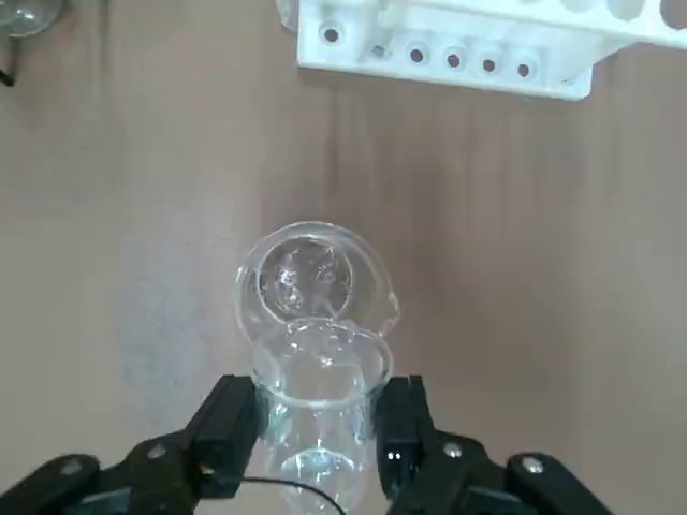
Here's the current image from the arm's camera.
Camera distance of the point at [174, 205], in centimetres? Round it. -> 28 centimetres
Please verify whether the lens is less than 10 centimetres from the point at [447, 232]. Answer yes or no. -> no
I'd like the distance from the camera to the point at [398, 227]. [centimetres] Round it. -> 31 centimetres
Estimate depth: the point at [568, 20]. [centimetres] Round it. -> 21 centimetres
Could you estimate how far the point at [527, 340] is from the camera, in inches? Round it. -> 13 inches
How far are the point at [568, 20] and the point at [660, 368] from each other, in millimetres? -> 293 millimetres
